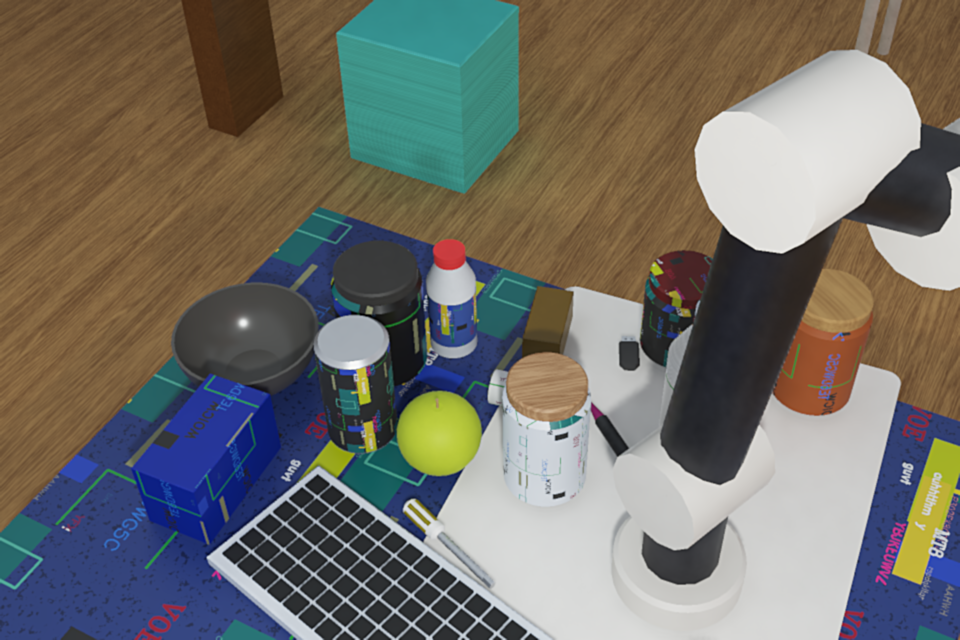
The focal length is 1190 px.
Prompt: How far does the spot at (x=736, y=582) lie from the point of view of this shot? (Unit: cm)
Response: about 96.0 centimetres

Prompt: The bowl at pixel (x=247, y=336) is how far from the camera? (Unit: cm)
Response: about 120.9 centimetres

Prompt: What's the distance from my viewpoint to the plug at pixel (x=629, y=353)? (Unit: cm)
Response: about 117.9 centimetres

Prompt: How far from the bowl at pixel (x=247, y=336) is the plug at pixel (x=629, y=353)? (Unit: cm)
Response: about 38.5 centimetres

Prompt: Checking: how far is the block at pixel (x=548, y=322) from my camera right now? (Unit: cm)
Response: about 117.2 centimetres

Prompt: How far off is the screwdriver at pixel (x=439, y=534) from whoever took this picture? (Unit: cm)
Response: about 102.6 centimetres

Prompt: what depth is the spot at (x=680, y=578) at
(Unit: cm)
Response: about 95.2 centimetres

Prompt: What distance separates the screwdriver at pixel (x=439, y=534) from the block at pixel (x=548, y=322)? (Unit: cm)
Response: about 25.5 centimetres

